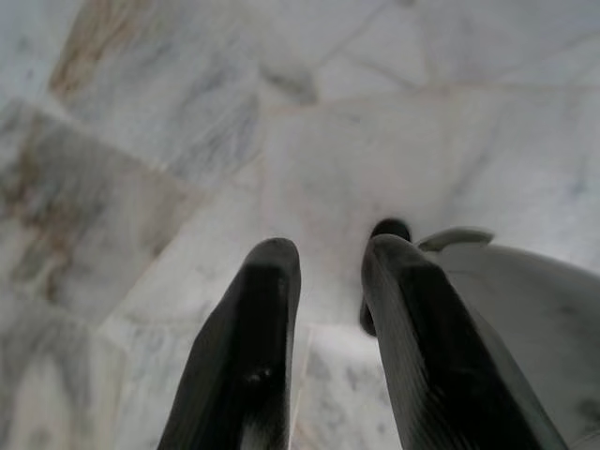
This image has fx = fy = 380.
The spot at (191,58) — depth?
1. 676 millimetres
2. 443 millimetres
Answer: 1.
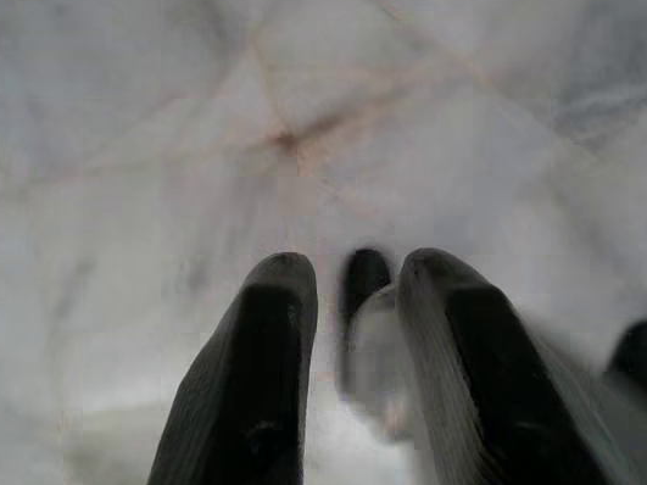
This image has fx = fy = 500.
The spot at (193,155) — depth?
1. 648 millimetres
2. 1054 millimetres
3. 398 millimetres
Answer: 1.
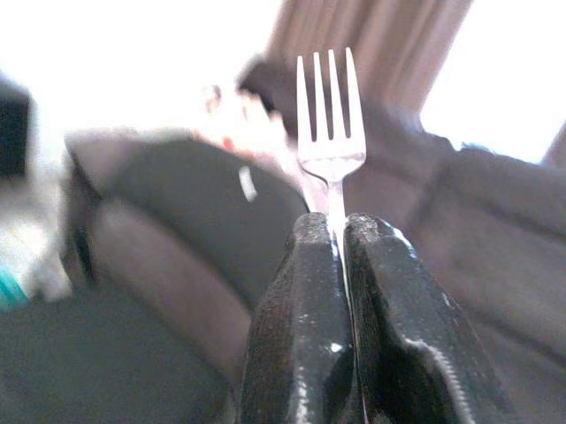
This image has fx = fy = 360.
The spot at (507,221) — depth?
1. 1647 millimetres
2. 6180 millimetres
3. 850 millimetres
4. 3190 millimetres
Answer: 3.
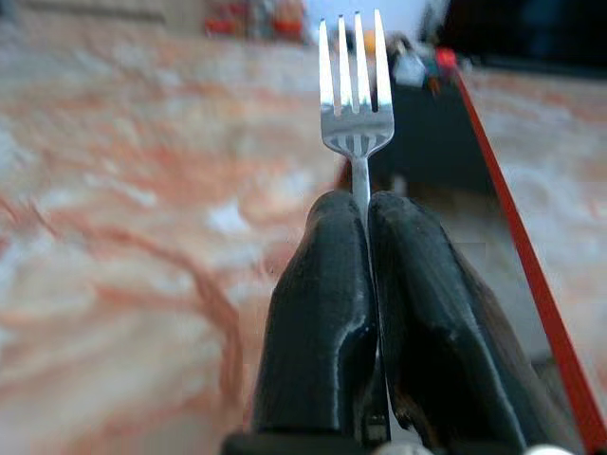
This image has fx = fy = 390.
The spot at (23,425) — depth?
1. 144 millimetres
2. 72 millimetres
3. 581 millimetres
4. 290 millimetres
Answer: 1.
